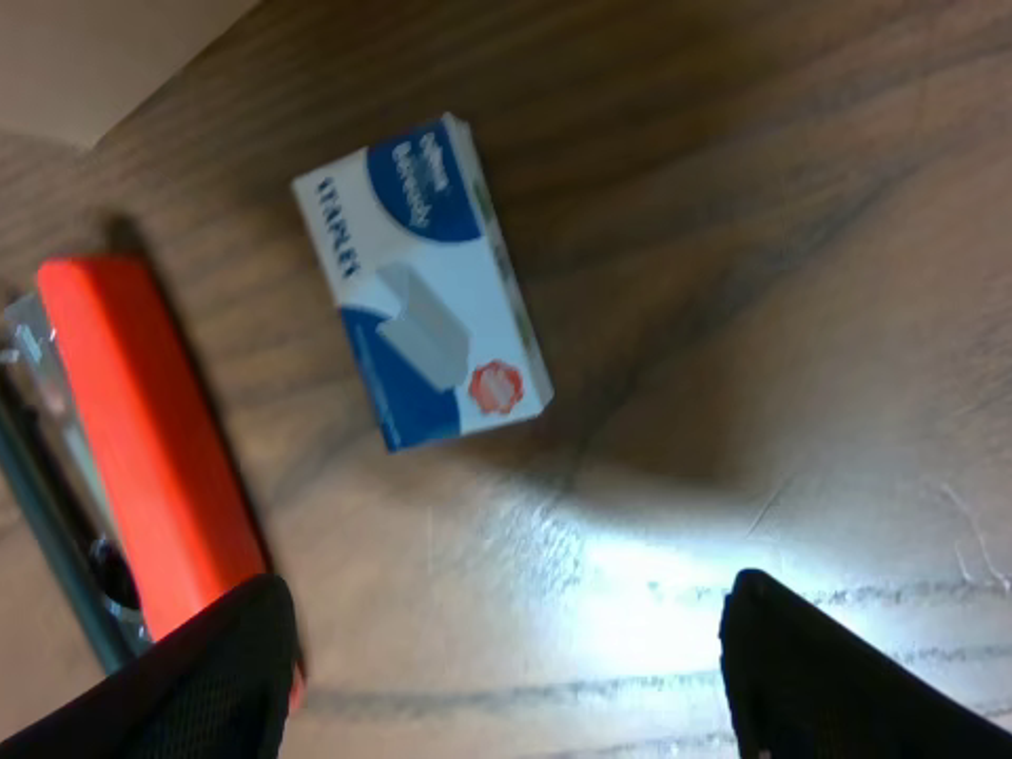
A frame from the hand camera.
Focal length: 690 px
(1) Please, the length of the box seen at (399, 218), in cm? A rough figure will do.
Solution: 5
